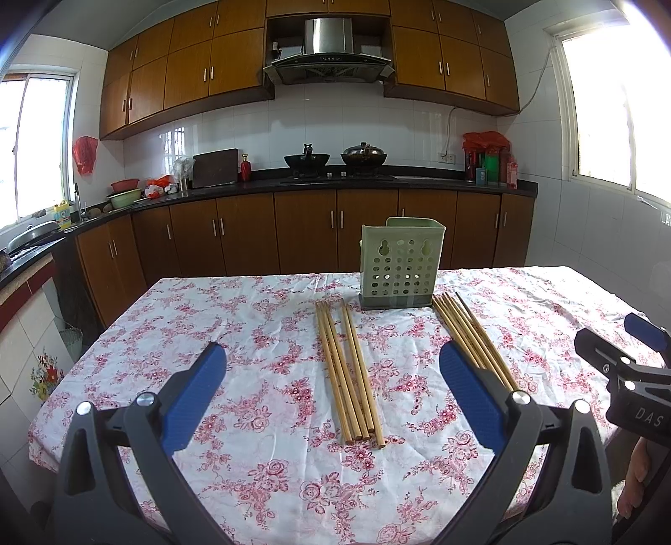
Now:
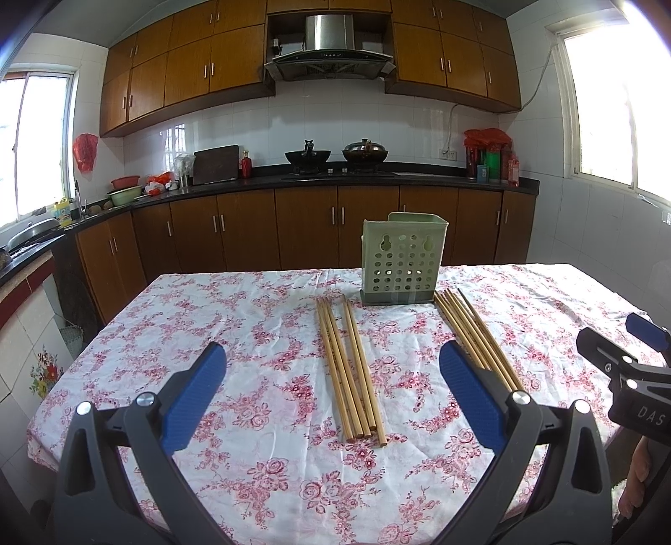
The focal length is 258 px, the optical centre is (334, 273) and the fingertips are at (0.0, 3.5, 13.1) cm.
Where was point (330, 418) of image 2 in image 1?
[329, 420]
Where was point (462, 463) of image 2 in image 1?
[459, 464]
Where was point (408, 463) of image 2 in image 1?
[406, 464]
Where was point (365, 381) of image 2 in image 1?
[364, 384]
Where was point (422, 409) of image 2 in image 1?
[420, 412]
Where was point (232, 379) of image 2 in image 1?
[233, 382]
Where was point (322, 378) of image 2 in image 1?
[322, 381]
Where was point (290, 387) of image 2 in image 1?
[290, 391]
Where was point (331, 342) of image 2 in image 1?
[330, 346]
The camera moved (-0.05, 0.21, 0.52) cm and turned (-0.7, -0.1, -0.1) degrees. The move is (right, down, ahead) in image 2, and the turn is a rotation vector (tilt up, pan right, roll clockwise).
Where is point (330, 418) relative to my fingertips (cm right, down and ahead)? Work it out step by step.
Same point in image 1: (329, 420)
Lens distortion: too large to triangulate
Estimated depth ~ 22.2 cm
Right of the camera ~ -0.4 cm
Down from the camera ~ 14.1 cm
From the fingertips = (right, down, depth) - fingertips = (-0.4, 14.1, 22.2) - (0.0, 3.5, 13.1) = (-0.4, 10.6, 9.1) cm
Would the fingertips close on that exact spot? no
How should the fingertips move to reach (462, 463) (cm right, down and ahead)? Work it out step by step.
Same point in image 1: (459, 464)
Lens distortion: too large to triangulate
Estimated depth ~ 16.0 cm
Right of the camera ~ 11.3 cm
Down from the camera ~ 16.7 cm
From the fingertips = (right, down, depth) - fingertips = (11.3, 16.7, 16.0) - (0.0, 3.5, 13.1) = (11.3, 13.2, 2.9) cm
Would the fingertips close on that exact spot? no
